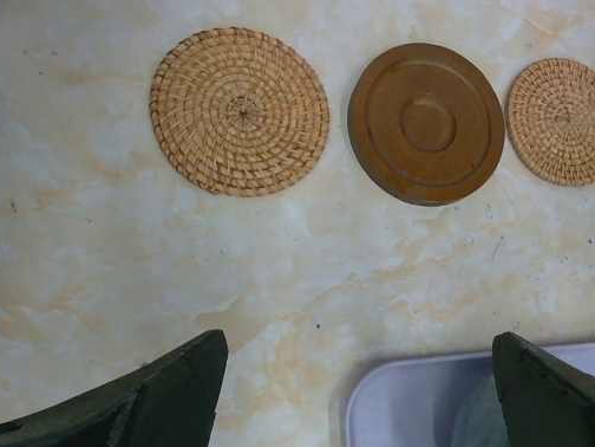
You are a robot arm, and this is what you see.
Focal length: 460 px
Operator: Can you tell whether the woven coaster near (239, 103) is broader than 0.04 m? (Y/N)
Robot: Y
Operator: What's the camera's distance to the brown disc near (425, 115)? Answer in m. A rough figure will do. Digits only.
Robot: 0.31
Operator: Determine the distance from the woven coaster near (239, 103) to the brown disc near (425, 115). Answer in m. A rough figure will do. Digits only.
Robot: 0.12
